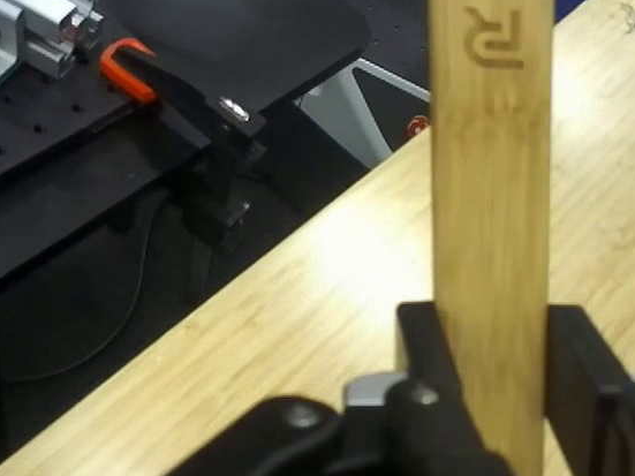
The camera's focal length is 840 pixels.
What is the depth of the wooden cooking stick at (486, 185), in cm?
15.1
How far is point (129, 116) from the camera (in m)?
0.485
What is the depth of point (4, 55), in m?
0.458
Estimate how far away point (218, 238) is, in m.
0.542
